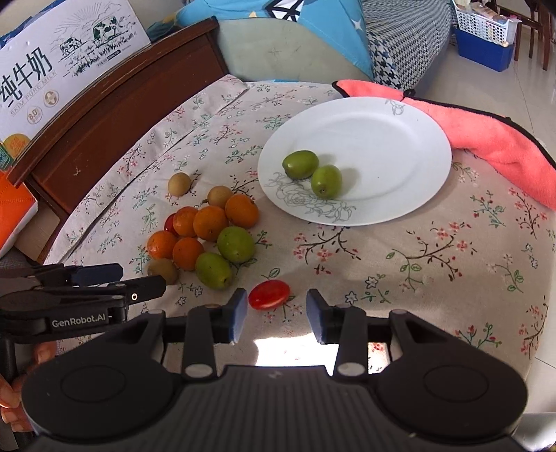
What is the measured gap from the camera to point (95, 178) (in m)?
0.365

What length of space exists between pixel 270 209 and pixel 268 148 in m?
0.086

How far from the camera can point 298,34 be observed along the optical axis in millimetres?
342

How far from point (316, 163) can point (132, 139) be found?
1.142 ft

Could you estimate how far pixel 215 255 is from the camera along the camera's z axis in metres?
0.207

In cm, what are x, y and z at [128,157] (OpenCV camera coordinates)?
(-24.6, -13.0, 37.4)

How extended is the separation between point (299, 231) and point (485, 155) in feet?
0.718

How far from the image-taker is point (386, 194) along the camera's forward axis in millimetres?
204

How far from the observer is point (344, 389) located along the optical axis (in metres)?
0.049

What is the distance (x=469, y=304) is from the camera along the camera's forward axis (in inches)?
5.59

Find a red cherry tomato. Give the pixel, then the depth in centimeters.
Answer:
(269, 295), 18.0 centimeters

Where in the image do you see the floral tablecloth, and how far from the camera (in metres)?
(435, 277), 0.163 metres

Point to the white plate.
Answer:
[382, 139]

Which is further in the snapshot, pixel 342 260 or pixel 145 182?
pixel 145 182

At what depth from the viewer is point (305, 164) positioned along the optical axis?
9.33 inches

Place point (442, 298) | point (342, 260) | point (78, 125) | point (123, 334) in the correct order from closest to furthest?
point (123, 334), point (442, 298), point (342, 260), point (78, 125)

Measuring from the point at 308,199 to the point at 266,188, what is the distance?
0.151 feet

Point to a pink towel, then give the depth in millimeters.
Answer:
(486, 132), 178 millimeters

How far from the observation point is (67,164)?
0.315 meters

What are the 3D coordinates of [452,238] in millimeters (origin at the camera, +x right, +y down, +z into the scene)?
(146, 3, 175)

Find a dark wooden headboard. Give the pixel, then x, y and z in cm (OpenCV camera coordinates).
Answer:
[105,115], at (-28.5, -20.0, 33.4)

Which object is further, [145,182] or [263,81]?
[263,81]
